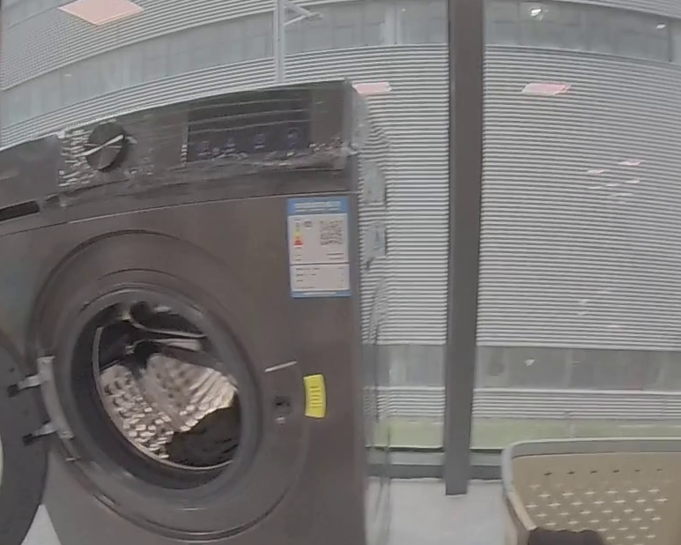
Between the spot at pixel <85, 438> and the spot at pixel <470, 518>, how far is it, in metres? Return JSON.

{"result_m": 0.844}

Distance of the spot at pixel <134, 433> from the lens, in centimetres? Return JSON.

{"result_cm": 72.9}

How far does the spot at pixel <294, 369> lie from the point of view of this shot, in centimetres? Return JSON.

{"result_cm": 55.0}

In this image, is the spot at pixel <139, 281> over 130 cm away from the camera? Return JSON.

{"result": false}

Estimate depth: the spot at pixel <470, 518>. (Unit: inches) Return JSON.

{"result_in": 37.2}

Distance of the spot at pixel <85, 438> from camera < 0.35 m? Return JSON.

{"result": false}

